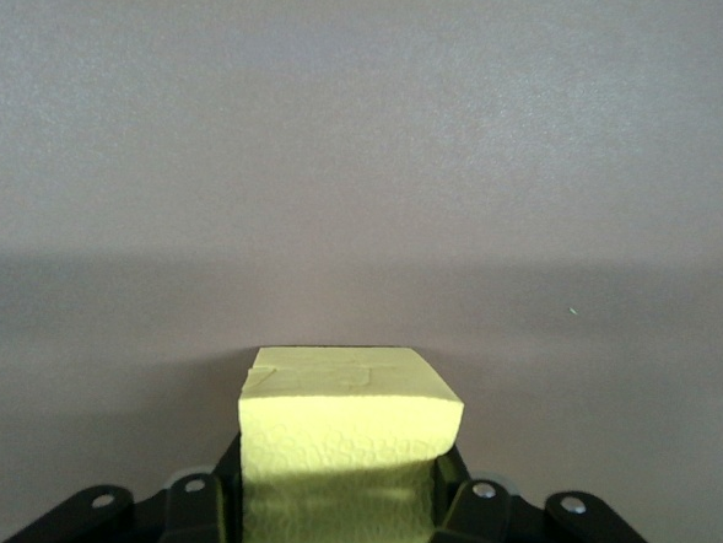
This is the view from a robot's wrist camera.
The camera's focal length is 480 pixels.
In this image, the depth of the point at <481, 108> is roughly 0.184m.
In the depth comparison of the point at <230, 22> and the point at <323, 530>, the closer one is the point at <323, 530>.
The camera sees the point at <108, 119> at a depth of 0.169m.
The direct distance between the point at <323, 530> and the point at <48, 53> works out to 0.175m.
